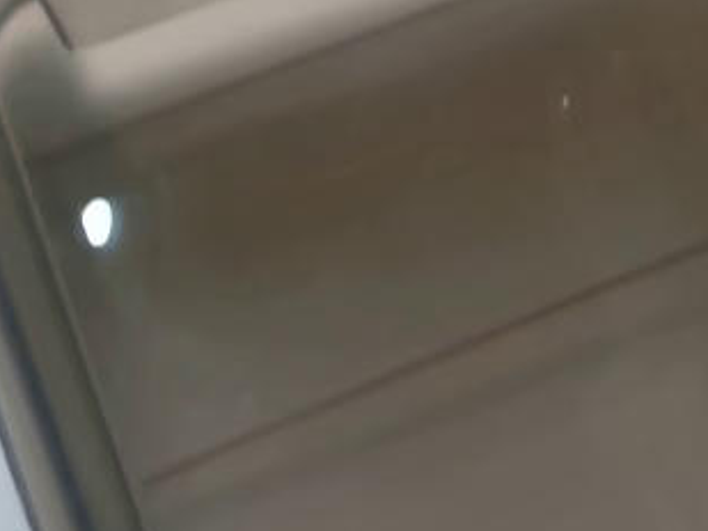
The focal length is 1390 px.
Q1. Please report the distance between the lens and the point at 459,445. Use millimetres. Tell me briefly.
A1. Close to 275 millimetres.

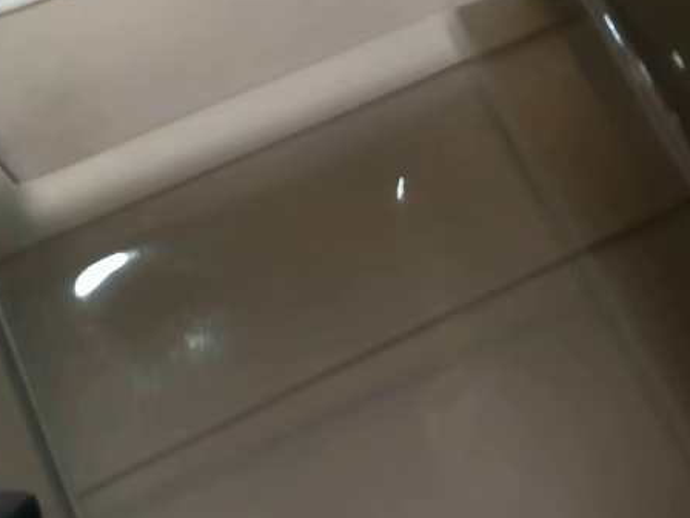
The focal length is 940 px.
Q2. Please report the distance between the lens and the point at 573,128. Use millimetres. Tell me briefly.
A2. Close to 280 millimetres.

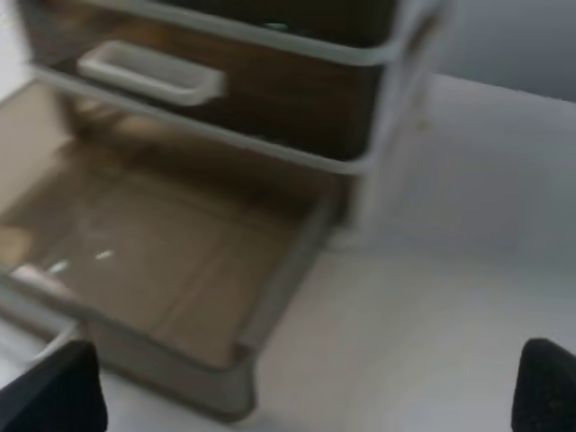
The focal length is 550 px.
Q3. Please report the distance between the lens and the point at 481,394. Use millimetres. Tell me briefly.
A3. Close to 384 millimetres.

